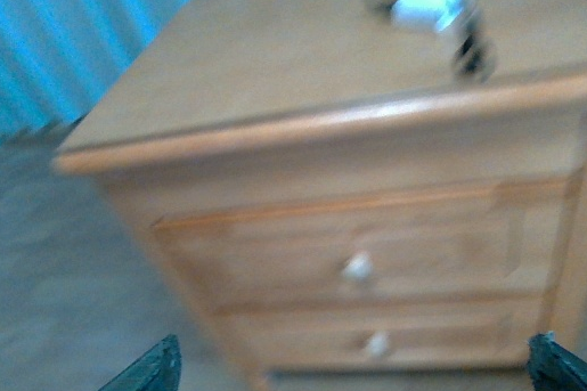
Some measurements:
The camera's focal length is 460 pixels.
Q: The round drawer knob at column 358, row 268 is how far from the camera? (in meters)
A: 0.442
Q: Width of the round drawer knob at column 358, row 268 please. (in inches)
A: 1.2
